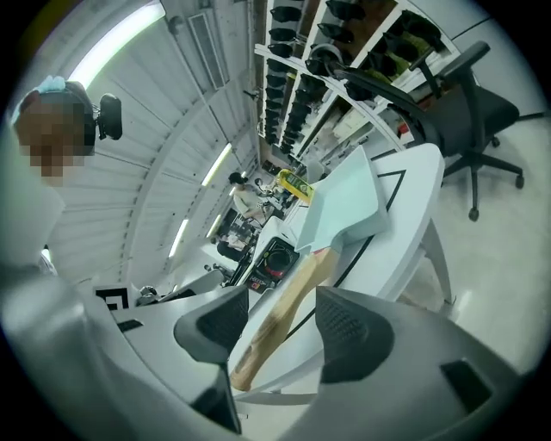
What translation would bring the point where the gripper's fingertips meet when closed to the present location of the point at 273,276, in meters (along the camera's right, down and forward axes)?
(-0.001, 0.069, 0.167)

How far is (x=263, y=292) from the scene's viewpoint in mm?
280

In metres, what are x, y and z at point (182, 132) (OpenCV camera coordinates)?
(-1.562, -1.495, 1.610)

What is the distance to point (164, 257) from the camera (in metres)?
3.439

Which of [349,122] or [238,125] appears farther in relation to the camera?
[238,125]

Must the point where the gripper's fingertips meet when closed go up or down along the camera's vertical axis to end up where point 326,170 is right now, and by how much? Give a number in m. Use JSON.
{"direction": "up", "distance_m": 0.610}

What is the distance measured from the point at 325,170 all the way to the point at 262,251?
127.9 cm

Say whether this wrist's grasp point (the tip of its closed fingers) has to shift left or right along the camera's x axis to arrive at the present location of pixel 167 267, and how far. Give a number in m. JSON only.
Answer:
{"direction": "left", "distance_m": 3.967}

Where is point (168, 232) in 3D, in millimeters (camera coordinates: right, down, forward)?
(-3237, 329, 3187)

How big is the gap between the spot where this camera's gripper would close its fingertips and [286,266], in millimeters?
173

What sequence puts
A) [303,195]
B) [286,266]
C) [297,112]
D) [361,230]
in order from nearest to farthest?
[361,230] → [286,266] → [303,195] → [297,112]

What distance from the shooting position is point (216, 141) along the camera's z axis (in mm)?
2991

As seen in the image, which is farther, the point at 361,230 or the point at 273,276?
the point at 273,276

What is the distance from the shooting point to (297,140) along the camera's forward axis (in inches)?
90.63

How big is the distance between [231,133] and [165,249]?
4.206m

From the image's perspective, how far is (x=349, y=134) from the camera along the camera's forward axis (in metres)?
1.394

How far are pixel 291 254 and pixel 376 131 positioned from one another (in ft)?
5.795

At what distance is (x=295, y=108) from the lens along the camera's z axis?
4.733 feet

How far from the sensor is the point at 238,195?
1.966 m

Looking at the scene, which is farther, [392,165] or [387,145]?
[387,145]

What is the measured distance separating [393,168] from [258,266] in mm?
327

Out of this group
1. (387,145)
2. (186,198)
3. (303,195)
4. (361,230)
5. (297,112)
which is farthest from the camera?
(186,198)

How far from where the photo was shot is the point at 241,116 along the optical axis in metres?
3.162

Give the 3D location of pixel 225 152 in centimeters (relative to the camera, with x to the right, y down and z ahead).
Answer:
(-132.9, -179.9, 295.8)

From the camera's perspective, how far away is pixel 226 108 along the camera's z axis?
7.827ft

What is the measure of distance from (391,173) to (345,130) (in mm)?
1795

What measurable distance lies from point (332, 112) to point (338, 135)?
0.427 meters
